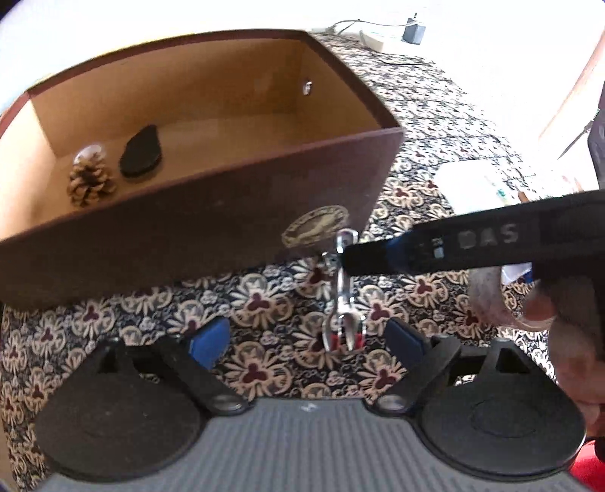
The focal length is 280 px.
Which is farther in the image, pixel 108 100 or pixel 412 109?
pixel 412 109

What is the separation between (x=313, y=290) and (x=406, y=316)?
0.074 m

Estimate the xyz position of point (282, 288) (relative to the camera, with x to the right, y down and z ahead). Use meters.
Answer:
(-0.021, 0.026, 0.198)

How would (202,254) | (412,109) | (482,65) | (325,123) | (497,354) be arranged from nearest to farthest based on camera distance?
(497,354)
(202,254)
(325,123)
(412,109)
(482,65)

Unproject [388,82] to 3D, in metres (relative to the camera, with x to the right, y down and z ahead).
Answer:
(0.132, -0.291, 0.409)

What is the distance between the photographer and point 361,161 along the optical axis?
0.431 feet

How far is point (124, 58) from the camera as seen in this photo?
17.5 centimetres

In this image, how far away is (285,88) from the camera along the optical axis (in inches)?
10.76

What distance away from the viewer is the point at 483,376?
0.064 meters

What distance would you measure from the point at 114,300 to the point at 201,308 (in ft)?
0.233

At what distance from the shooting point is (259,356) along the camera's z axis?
171 millimetres

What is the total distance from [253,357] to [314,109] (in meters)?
0.219

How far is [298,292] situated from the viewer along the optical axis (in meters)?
0.198

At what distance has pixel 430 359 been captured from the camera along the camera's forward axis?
78 mm

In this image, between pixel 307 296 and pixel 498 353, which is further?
pixel 307 296

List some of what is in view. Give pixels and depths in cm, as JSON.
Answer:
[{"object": "patterned cloth", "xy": [245, 299], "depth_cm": 18.9}, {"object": "pinecone", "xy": [90, 182], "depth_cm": 18.2}]

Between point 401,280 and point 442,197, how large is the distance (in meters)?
0.120

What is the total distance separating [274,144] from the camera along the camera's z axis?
0.883ft
